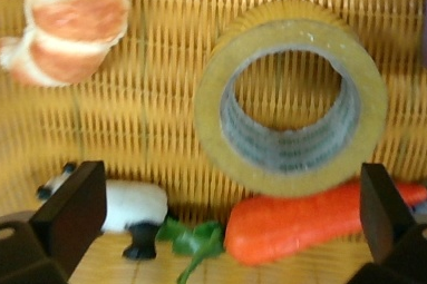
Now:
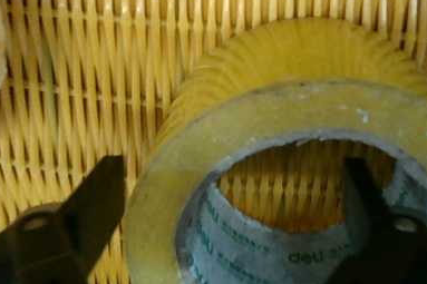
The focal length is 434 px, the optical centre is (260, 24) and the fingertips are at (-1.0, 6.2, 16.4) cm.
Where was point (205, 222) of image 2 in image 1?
[232, 113]
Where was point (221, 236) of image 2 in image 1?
[240, 124]
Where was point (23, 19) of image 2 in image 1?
[132, 0]
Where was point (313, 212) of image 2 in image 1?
[294, 120]
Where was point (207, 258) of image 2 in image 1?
[234, 129]
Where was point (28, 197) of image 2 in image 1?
[123, 110]
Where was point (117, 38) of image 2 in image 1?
[183, 12]
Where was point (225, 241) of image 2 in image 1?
[242, 127]
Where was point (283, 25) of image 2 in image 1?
[275, 2]
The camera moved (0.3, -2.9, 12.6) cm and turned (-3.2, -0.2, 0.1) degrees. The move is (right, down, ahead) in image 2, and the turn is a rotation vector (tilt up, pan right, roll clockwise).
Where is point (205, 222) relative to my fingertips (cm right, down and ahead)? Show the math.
Same point in image 1: (232, 113)
Lens distortion: small
Corrected for the turn = (232, 113) rotated by (3.2, 0.2, -0.1) degrees = (234, 88)
Parallax in y = 88 - 222 = -134 px
Pixels from centre = 88 - 24 = 64 px
Depth = (focal length × move down - pixels from centre × move ahead) / parallax = (434 × (-2.9) - 64 × 12.6) / (-134) = (-1258.6 - 806.4) / (-134) = -2065 / (-134) = 15.4 cm
Right of the camera = (x - centre x) × depth / focal length = (205 - 260) × 15.4 / 434 = -2.0 cm
Down from the camera = (y - centre y) × depth / focal length = (222 - 24) × 15.4 / 434 = 7.0 cm
From the fingertips = (right, down, depth) - fingertips = (-2.0, 7.0, 15.4) - (-1.0, 6.2, 16.4) = (-1.0, 0.8, -1.0) cm
Is that point where the fingertips would close? yes
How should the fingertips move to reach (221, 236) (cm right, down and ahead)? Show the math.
Same point in image 1: (240, 124)
Lens distortion: small
Corrected for the turn = (240, 124) rotated by (3.2, 0.2, -0.1) degrees = (242, 99)
Parallax in y = 99 - 236 = -137 px
Pixels from centre = 99 - 24 = 75 px
Depth = (focal length × move down - pixels from centre × move ahead) / parallax = (434 × (-2.9) - 75 × 12.6) / (-137) = (-1258.6 - 945) / (-137) = -2203.6 / (-137) = 16.1 cm
Right of the camera = (x - centre x) × depth / focal length = (221 - 260) × 16.1 / 434 = -1.4 cm
Down from the camera = (y - centre y) × depth / focal length = (236 - 24) × 16.1 / 434 = 7.9 cm
From the fingertips = (right, down, depth) - fingertips = (-1.4, 7.9, 16.1) - (-1.0, 6.2, 16.4) = (-0.4, 1.7, -0.3) cm
Is that point where the fingertips would close? maybe
